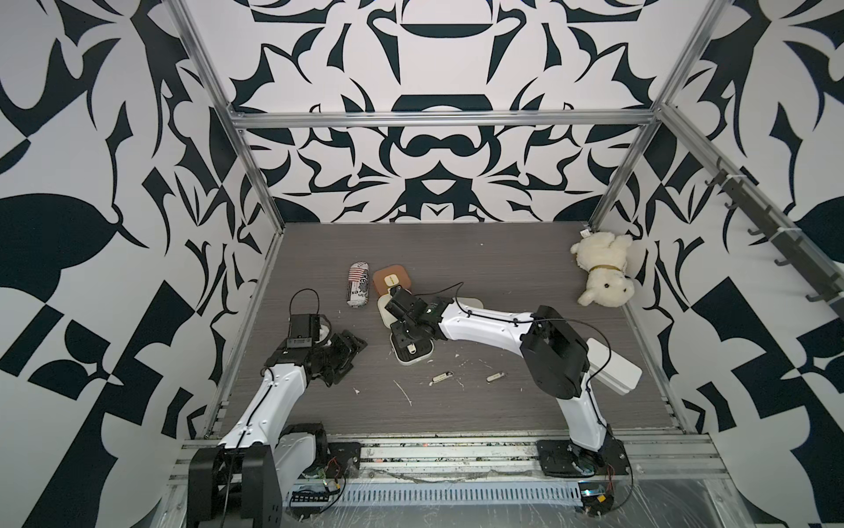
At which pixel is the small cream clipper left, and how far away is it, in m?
(439, 378), 0.877 m
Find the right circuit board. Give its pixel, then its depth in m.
(597, 502), 0.714 m
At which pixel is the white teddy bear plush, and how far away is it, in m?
(599, 254), 1.041 m
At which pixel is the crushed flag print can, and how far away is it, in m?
(358, 280), 1.030 m
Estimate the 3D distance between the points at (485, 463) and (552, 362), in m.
0.40
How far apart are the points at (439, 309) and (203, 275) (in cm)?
63.8
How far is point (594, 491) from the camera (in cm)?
72.7
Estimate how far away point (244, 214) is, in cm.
105.1
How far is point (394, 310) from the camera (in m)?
0.73
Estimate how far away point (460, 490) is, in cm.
72.5
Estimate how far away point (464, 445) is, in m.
0.79
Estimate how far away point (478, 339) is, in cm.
60.8
